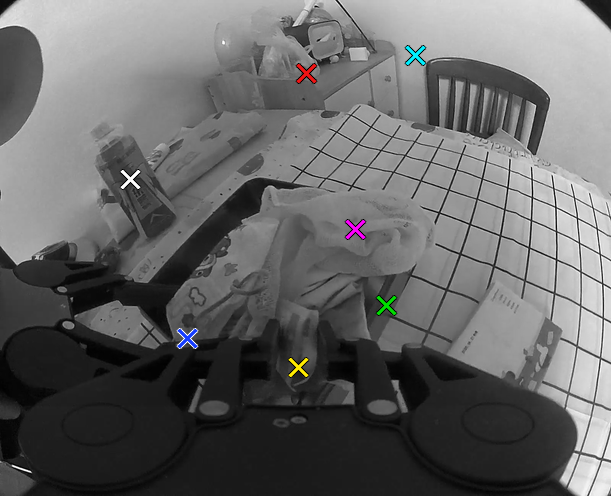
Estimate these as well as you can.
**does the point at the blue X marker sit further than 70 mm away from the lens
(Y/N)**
Y

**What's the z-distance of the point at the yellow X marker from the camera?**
around 127 mm

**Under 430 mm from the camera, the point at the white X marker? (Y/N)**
Y

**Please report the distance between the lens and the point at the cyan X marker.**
around 778 mm

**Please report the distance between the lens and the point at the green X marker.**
around 196 mm

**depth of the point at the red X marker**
around 603 mm

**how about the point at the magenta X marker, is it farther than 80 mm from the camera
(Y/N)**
Y

